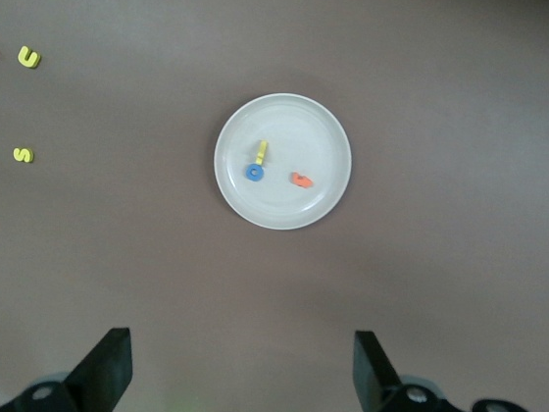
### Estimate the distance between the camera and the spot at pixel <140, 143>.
about 56.5 cm

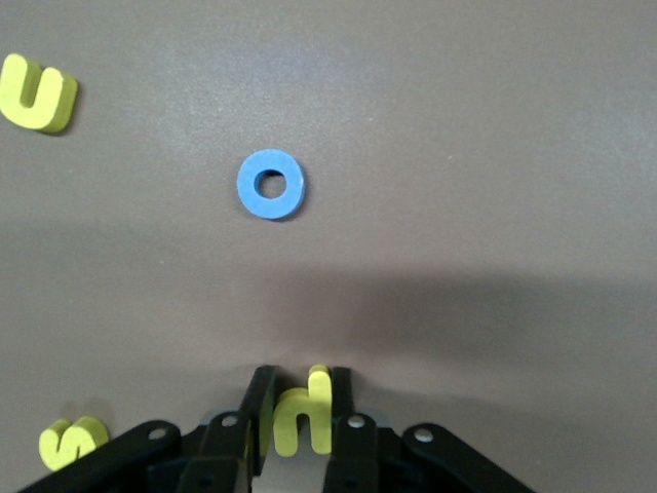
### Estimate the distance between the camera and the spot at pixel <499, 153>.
about 14.5 cm

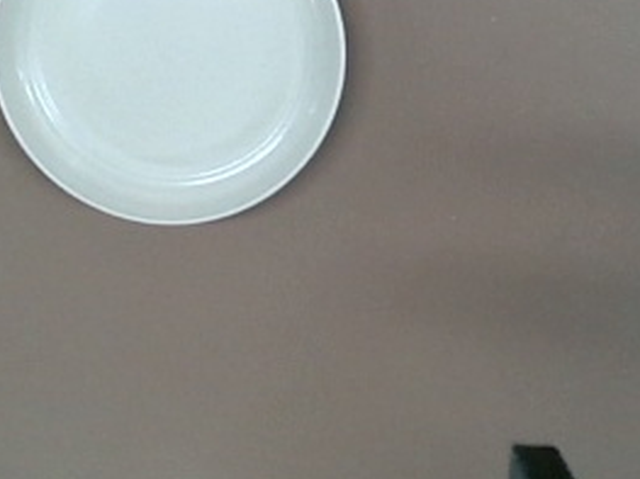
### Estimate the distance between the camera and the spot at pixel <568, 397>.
about 62.5 cm

